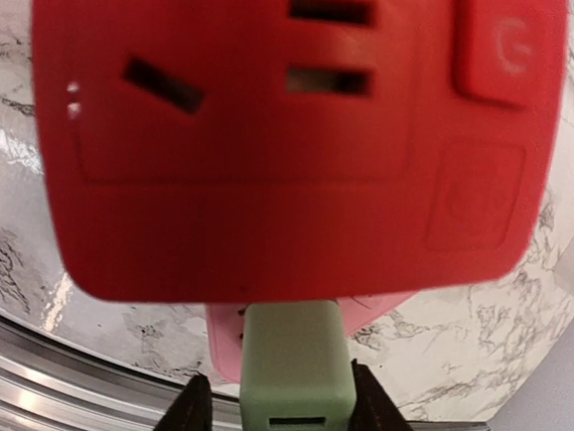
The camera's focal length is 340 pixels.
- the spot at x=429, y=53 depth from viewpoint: 2.9 cm
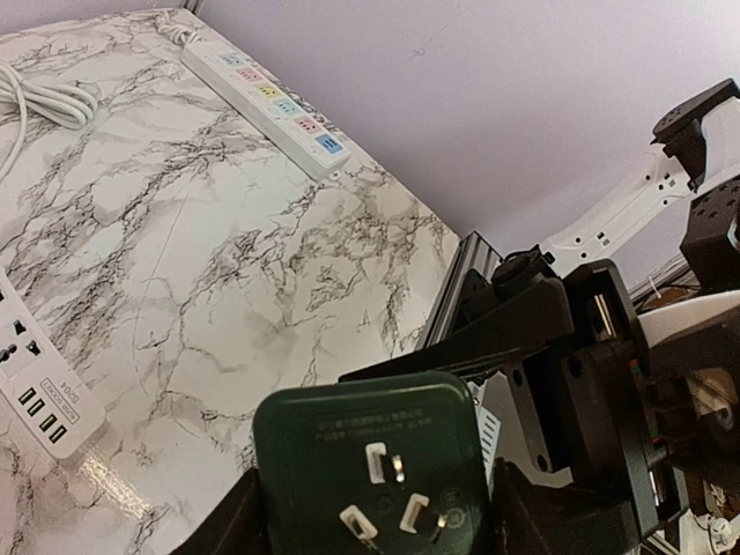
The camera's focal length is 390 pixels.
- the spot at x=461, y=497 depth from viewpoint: 8.4 cm
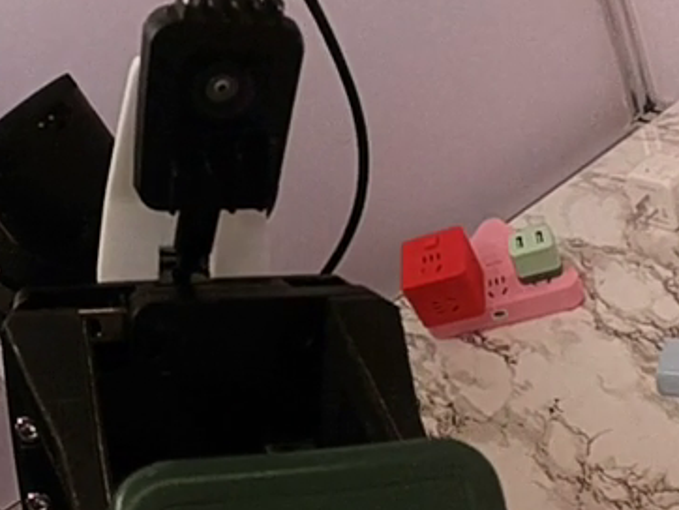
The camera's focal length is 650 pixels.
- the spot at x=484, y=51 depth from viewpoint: 75.4 cm
